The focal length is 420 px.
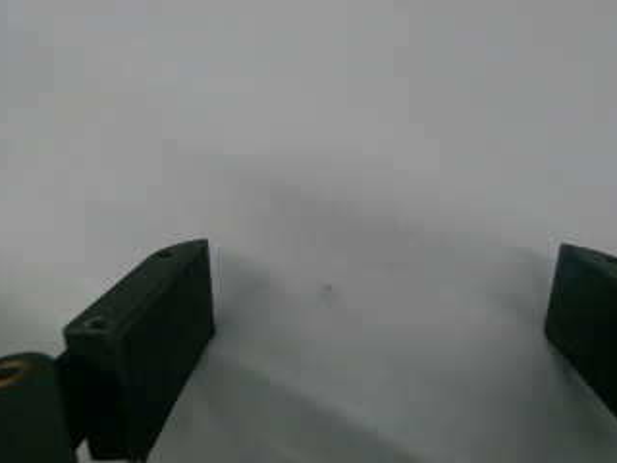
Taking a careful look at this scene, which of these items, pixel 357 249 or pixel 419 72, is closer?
pixel 357 249

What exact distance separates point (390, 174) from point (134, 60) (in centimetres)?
10.2

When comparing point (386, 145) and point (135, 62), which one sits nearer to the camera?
point (386, 145)

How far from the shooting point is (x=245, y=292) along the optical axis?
10.7 cm

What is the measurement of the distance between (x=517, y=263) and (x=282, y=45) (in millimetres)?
111

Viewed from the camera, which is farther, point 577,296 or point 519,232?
point 519,232

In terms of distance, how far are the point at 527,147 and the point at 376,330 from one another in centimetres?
7.7

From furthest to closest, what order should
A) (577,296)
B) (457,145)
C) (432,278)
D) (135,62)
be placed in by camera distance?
1. (135,62)
2. (457,145)
3. (432,278)
4. (577,296)

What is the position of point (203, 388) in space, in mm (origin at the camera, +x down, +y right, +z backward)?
(35, -23, -96)

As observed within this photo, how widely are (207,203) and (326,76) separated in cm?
6.3

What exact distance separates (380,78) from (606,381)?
0.369 ft

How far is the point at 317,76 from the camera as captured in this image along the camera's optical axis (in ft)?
0.478

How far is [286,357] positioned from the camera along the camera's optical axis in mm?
98

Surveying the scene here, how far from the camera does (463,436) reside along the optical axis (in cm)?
8.7

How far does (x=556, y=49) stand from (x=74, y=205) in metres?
0.171

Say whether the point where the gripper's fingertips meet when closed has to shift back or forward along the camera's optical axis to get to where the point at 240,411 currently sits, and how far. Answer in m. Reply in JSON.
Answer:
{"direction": "back", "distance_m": 0.018}

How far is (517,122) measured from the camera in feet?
0.431

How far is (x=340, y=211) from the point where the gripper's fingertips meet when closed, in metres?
0.016

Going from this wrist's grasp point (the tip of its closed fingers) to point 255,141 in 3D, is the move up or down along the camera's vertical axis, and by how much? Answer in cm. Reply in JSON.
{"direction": "up", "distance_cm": 3.4}

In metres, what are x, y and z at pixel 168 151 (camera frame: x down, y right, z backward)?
(-0.024, -0.042, -0.131)

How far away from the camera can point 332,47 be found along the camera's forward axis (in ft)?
0.502

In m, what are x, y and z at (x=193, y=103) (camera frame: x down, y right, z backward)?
(-0.042, -0.038, -0.141)

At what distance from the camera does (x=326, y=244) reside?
113 millimetres

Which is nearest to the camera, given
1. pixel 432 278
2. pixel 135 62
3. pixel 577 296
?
pixel 577 296

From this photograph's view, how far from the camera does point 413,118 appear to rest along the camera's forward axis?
0.439 feet

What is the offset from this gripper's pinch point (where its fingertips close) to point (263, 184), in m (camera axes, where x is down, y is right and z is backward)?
(-0.020, -0.030, -0.012)

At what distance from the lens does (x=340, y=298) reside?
0.105m
